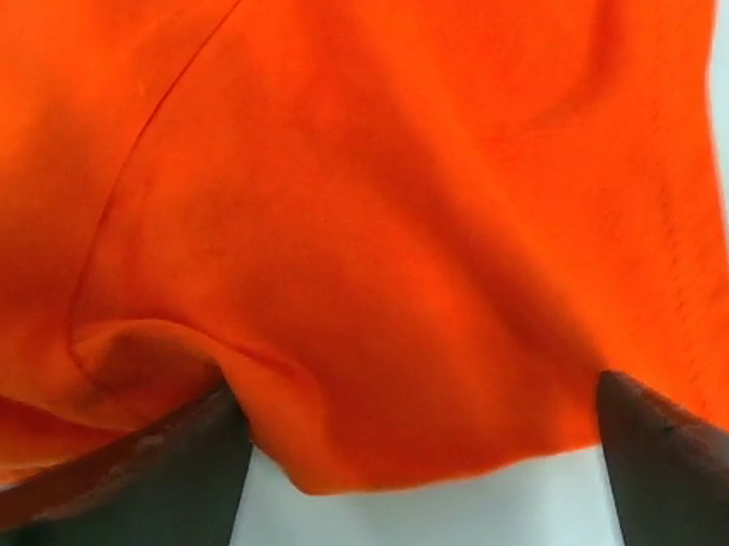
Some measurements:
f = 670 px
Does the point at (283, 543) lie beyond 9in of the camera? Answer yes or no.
No.
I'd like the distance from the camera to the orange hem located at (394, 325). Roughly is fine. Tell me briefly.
Approximately 6in.
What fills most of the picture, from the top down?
A piece of bright orange fabric.
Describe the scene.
A bright orange piece of fabric, probably a garment, lies on a pale, whitish surface. It has a curved seam on the left, a line of stitching near the right edge, and a raised fold at the lower left. Two dark, blurry gripper fingers reach in from the bottom corners.
